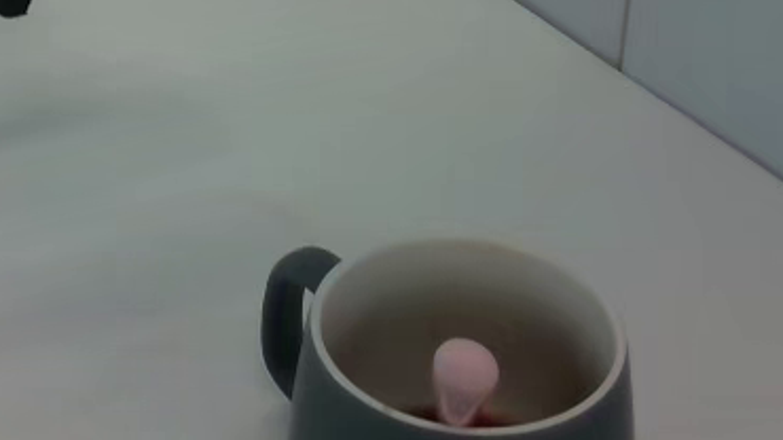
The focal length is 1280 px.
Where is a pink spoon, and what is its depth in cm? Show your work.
Location: (466, 371)
Edges: (434, 383), (496, 383)
Apparent size = 496 - 434 = 62 px
Actual size ≈ 1.7 cm
Distance = focal length · actual size / apparent size = 1280 · 1.7 / 62 = 35.1 cm
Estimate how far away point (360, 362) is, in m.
0.358
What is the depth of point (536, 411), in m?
0.357
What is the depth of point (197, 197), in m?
0.531
